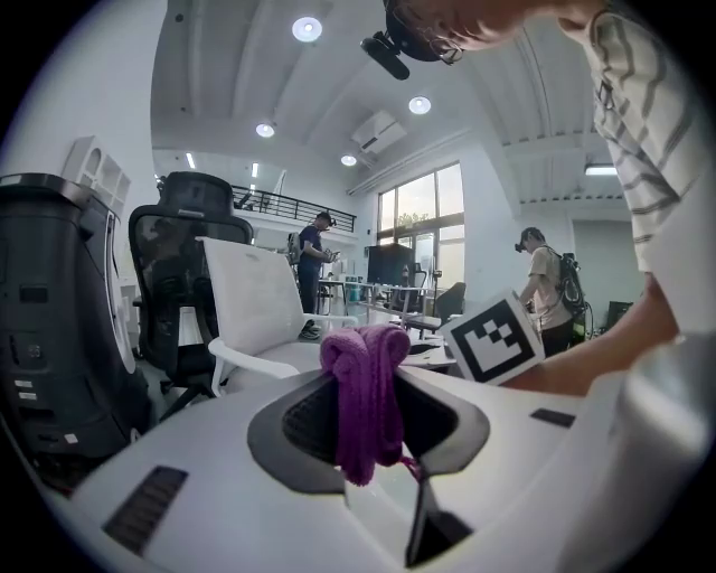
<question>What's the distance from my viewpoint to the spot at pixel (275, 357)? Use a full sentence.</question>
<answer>The camera is separated from the spot at pixel (275, 357) by 609mm.</answer>
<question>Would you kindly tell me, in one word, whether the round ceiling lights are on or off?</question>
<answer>On</answer>
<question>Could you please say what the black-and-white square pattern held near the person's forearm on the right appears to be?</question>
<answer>A fiducial marker</answer>
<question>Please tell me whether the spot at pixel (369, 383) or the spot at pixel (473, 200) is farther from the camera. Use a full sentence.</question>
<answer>Of the two, the spot at pixel (369, 383) and the spot at pixel (473, 200), the farther is the spot at pixel (473, 200).</answer>
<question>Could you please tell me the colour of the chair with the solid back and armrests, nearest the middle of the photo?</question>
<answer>The chair is white.</answer>
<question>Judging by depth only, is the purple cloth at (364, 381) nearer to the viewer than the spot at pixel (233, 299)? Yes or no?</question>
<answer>yes</answer>
